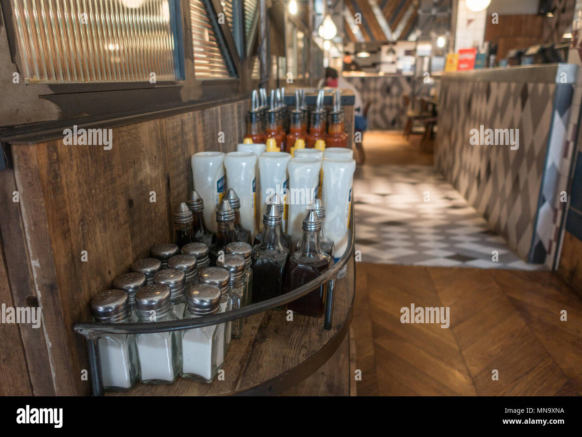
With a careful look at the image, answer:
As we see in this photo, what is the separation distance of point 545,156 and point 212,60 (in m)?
2.25

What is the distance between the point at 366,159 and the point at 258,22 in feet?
15.9

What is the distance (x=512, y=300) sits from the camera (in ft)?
7.73

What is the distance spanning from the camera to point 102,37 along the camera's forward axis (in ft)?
2.90

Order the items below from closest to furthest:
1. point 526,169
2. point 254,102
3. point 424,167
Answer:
1. point 254,102
2. point 526,169
3. point 424,167

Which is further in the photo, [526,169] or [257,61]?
[526,169]

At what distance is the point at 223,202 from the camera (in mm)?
896

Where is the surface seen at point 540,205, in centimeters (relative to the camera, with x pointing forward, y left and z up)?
(275, -169, 8)

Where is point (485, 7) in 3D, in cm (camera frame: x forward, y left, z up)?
(527, -252, 273)

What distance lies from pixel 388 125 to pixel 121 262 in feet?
36.1

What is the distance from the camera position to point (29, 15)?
2.20 feet

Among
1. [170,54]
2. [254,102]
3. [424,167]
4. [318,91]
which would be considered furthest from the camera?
[424,167]

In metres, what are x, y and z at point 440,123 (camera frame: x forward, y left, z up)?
(5.88, -2.16, 1.37)

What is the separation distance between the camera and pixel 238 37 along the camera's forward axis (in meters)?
1.96

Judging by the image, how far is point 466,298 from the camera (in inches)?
93.9

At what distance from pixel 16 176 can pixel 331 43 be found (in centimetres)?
1217

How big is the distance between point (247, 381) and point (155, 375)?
163 millimetres

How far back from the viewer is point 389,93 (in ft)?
35.7

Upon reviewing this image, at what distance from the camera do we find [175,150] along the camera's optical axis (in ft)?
3.53

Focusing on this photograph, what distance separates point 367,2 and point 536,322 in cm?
1259

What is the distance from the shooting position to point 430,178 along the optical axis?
5.43 m

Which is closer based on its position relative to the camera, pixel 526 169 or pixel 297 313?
pixel 297 313

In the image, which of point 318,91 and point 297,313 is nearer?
point 297,313
